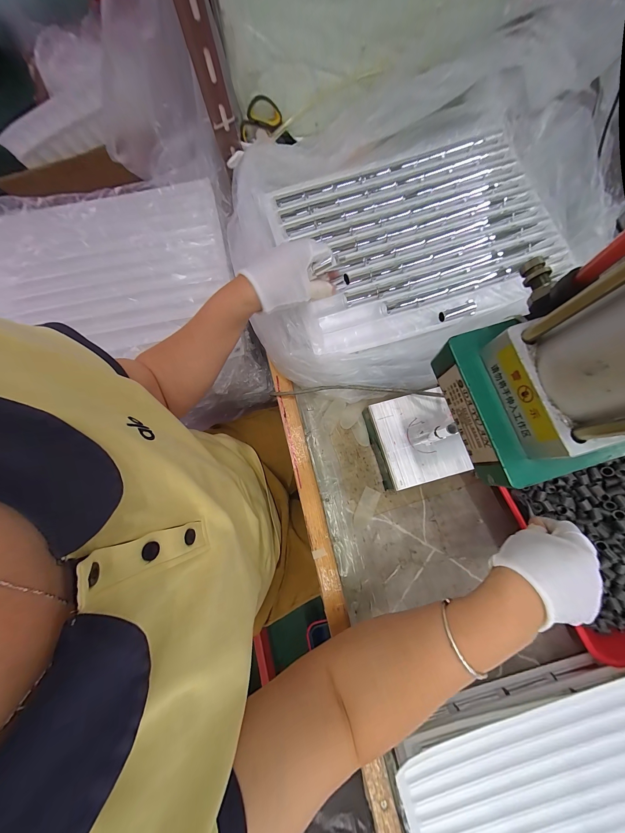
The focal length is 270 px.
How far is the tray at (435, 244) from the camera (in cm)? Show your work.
Endpoints: (317, 328), (568, 248)
Physical span ~ 40.2 cm
Apparent span = sqrt((568 - 317)**2 + (328 - 248)**2) = 263 px
Distance = focal length * physical span / apparent span = 270 * 40.2 / 263 = 41.3 cm
